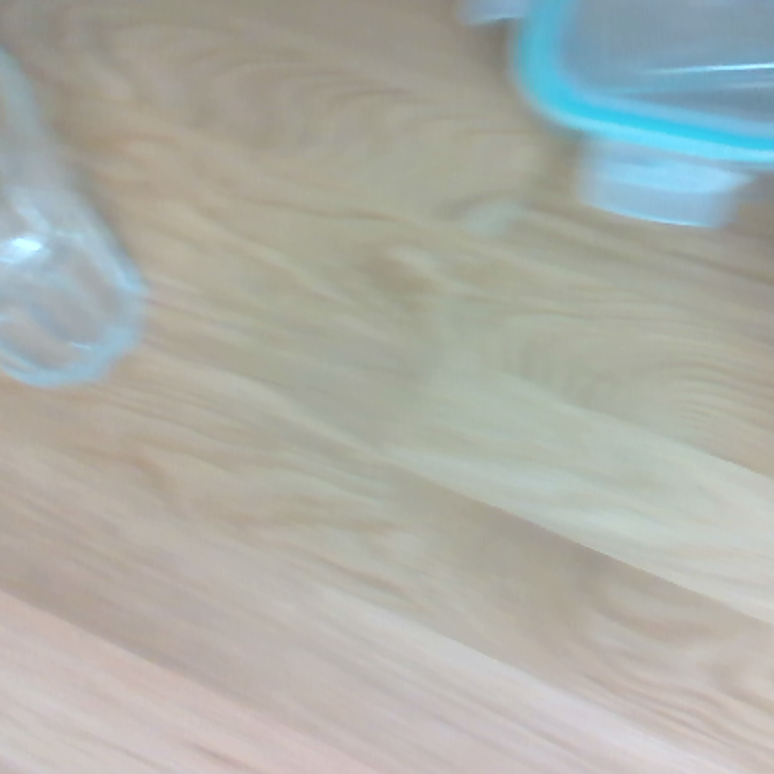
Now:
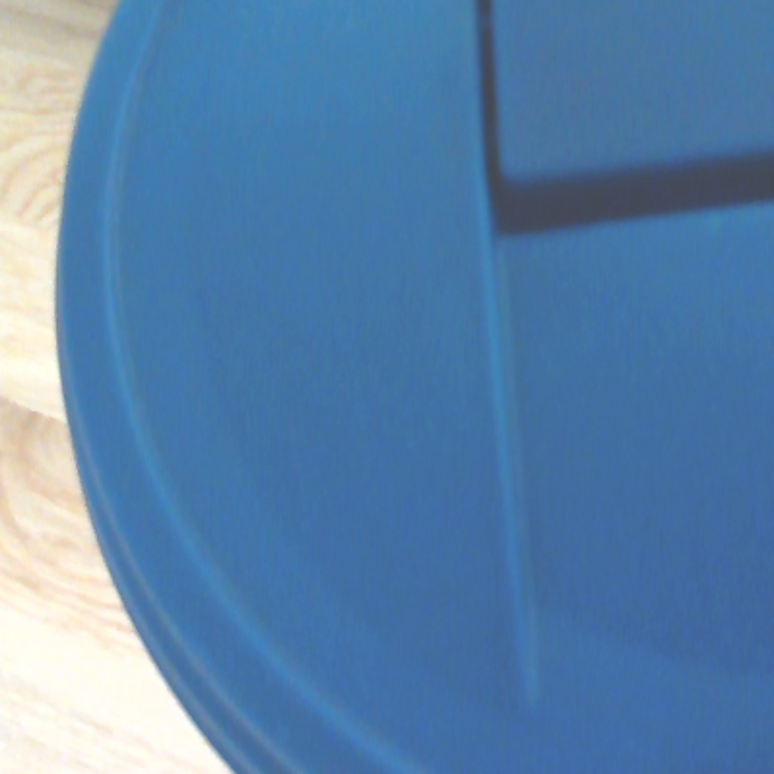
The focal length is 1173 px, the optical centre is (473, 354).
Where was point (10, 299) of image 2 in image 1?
[580, 465]
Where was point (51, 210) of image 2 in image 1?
[604, 394]
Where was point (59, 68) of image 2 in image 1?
[597, 280]
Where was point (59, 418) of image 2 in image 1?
[631, 562]
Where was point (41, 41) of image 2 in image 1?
[580, 257]
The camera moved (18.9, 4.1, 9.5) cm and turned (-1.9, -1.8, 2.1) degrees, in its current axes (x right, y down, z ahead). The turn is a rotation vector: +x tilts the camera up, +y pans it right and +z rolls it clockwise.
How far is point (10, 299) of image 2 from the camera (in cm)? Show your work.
In image 1: (580, 465)
Lens distortion: small
With the camera's turn undone = (580, 465) rotated by (1.9, 1.8, -2.1) degrees = (620, 422)
Parallax in x = 620 - 10 = 610 px
Pixels from centre = 620 - 473 = 147 px
Depth = (focal length * move right - pixels from centre * move ahead) / parallax = (1173 * 18.9 - 147 * 9.5) / 610 = (22169.7 - 1396.5) / 610 = 20773.2 / 610 = 34.1 cm
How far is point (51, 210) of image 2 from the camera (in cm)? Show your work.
In image 1: (604, 394)
Lens distortion: small
With the camera's turn undone = (604, 394) rotated by (1.9, 1.8, -2.1) degrees = (642, 350)
Parallax in x = 642 - 51 = 591 px
Pixels from centre = 642 - 473 = 169 px
Depth = (focal length * move right - pixels from centre * move ahead) / parallax = (1173 * 18.9 - 169 * 9.5) / 591 = (22169.7 - 1605.5) / 591 = 20564.2 / 591 = 34.8 cm
